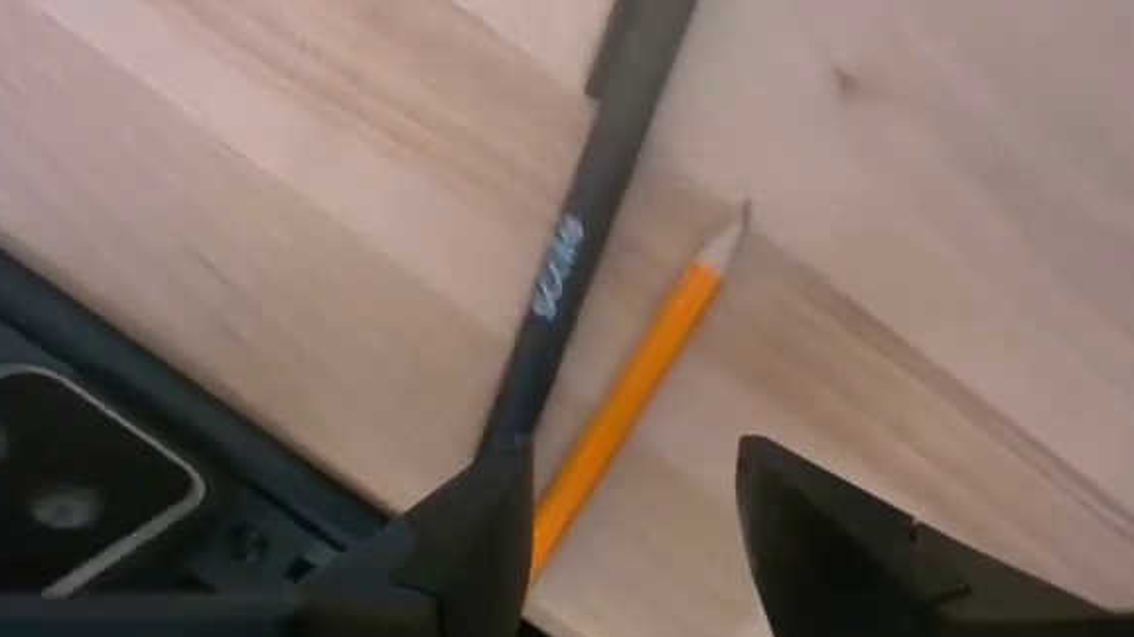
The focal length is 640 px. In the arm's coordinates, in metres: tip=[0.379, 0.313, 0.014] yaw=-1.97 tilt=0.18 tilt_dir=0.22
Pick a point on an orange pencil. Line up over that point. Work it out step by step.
Orange pencil: pixel (626, 403)
Spot straight below the gripper: (638, 434)
Gap right in the picture ≈ -0.003 m
Gap up in the picture ≈ 0.006 m
Picture right, in the arm's axes = (cos(yaw), sin(yaw)) = (cos(-1.97), sin(-1.97)) = (-0.389, -0.921)
Picture up, in the arm's axes = (-sin(yaw), cos(yaw)) = (0.921, -0.389)
Move = gap right × picture right + gap up × picture up = -0.003 × (-0.389, -0.921) + 0.006 × (0.921, -0.389) = (0.007, 0.000) m
Goal = tip + move = (0.379, 0.313) + (0.007, 0.000) = (0.386, 0.313) m
Length of the move = √(0.007² + 0.000²) = 0.007 m
Already lined up (within 0.02 m)? 0.007 < 0.02, so yes
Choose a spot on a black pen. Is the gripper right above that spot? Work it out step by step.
Black pen: pixel (568, 257)
Spot straight below the gripper: (638, 434)
Gap right in the picture ≈ -0.013 m
Gap up in the picture ≈ 0.034 m
Picture right, in the arm's axes = (cos(yaw), sin(yaw)) = (cos(-1.97), sin(-1.97)) = (-0.389, -0.921)
Picture up, in the arm's axes = (-sin(yaw), cos(yaw)) = (0.921, -0.389)
Move = gap right × picture right + gap up × picture up = -0.013 × (-0.389, -0.921) + 0.034 × (0.921, -0.389) = (0.036, -0.001) m
Goal = tip + move = (0.379, 0.313) + (0.036, -0.001) = (0.415, 0.312) m
Length of the move = √(0.036² + (-0.001)²) = 0.036 m
Lined up (within 0.02 m)? 0.036 ≥ 0.02, so no
